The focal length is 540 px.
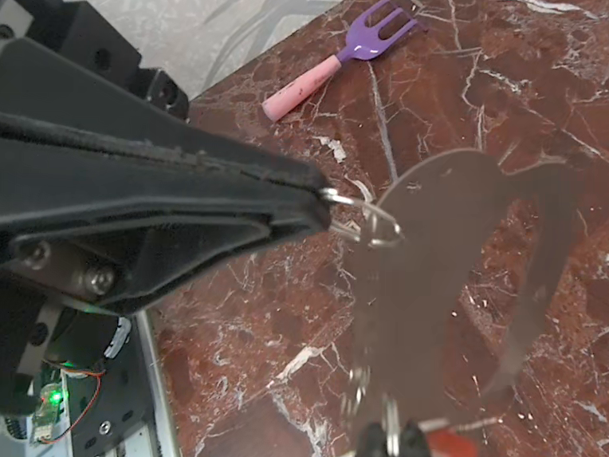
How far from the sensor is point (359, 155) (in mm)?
557

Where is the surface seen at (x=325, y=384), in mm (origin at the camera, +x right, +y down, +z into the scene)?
(21, 113, 456)

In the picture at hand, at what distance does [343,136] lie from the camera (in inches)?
22.86

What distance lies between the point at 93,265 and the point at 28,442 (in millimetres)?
471

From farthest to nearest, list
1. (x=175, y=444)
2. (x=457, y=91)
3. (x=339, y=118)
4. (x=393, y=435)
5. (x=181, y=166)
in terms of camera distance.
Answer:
1. (x=339, y=118)
2. (x=457, y=91)
3. (x=175, y=444)
4. (x=181, y=166)
5. (x=393, y=435)

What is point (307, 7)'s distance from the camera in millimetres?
769

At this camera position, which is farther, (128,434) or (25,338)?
(128,434)

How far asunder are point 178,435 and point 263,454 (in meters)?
0.082

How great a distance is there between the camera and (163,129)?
12.0cm

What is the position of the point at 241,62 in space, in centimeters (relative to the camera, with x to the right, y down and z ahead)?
(-8.9, -23.2, 79.2)

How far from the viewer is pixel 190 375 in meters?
0.518

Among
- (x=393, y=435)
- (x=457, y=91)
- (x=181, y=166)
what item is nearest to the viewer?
(x=393, y=435)

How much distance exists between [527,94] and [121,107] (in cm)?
47.2

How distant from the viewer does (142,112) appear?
12.2 centimetres

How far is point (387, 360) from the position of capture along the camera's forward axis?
17.38 inches

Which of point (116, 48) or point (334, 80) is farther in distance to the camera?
point (334, 80)

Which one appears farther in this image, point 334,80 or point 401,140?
point 334,80

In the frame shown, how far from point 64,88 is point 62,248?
0.039 m

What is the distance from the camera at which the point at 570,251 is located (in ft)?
1.358

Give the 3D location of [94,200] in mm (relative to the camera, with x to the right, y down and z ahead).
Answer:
(-41, -6, 117)

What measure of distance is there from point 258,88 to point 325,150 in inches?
6.09

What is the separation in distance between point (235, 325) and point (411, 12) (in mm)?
398

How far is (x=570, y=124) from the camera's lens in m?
0.466
